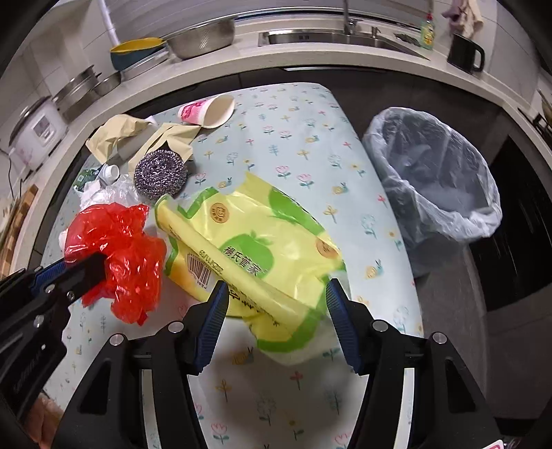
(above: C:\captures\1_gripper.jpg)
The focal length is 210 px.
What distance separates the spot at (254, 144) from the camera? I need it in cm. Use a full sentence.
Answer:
The spot at (254, 144) lies at roughly 28.7 cm from the camera.
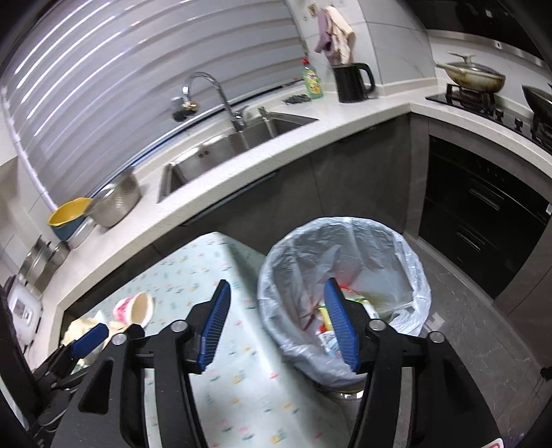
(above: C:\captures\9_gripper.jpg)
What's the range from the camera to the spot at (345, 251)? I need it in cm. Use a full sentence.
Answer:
Looking through the camera, the spot at (345, 251) is about 41.0 cm away.
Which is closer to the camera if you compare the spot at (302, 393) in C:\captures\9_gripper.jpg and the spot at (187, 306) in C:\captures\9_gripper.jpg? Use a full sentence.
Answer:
In the depth comparison of the spot at (302, 393) in C:\captures\9_gripper.jpg and the spot at (187, 306) in C:\captures\9_gripper.jpg, the closer one is the spot at (302, 393) in C:\captures\9_gripper.jpg.
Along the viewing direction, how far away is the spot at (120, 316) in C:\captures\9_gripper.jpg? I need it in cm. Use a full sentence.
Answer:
From where the picture was taken, the spot at (120, 316) in C:\captures\9_gripper.jpg is about 32.3 cm away.
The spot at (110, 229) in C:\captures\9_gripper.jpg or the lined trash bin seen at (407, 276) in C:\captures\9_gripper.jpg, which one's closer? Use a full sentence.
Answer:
Weighing the lined trash bin seen at (407, 276) in C:\captures\9_gripper.jpg against the spot at (110, 229) in C:\captures\9_gripper.jpg for camera distance, the nearer is the lined trash bin seen at (407, 276) in C:\captures\9_gripper.jpg.
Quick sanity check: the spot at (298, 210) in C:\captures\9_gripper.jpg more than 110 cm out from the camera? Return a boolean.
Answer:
false
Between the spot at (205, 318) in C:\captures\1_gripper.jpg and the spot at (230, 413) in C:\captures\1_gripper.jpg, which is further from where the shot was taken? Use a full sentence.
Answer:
Measured from the camera, the farther of the spot at (230, 413) in C:\captures\1_gripper.jpg and the spot at (205, 318) in C:\captures\1_gripper.jpg is the spot at (230, 413) in C:\captures\1_gripper.jpg.
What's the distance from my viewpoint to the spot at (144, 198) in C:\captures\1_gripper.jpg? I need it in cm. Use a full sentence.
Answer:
The camera is separated from the spot at (144, 198) in C:\captures\1_gripper.jpg by 25.7 cm.
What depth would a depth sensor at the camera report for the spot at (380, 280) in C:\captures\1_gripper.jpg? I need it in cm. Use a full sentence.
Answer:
The estimated depth of the spot at (380, 280) in C:\captures\1_gripper.jpg from the camera is 17.5 cm.
